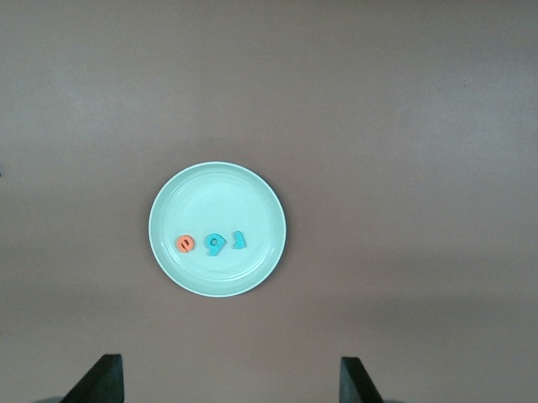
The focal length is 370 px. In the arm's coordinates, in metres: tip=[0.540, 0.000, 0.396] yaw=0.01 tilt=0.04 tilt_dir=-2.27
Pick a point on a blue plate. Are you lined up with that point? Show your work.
Blue plate: at (220, 204)
Spot straight below the gripper: (256, 231)
Offset right in the image ≈ -0.053 m
Offset up in the image ≈ 0.042 m
Image right, in the arm's axes = (cos(yaw), sin(yaw)) = (cos(0.01), sin(0.01)) = (1.000, 0.010)
Image up, in the arm's axes = (-sin(yaw), cos(yaw)) = (-0.010, 1.000)
Move = offset right * image right + offset up * image up = -0.053 * (1.000, 0.010) + 0.042 * (-0.010, 1.000) = (-0.053, 0.041) m
Goal = tip + move = (0.540, 0.000) + (-0.053, 0.041) = (0.487, 0.041) m
Length of the move = sqrt((-0.053)^2 + 0.041^2) = 0.067 m
Lined up (within 0.02 m)? 0.067 >= 0.02, so no
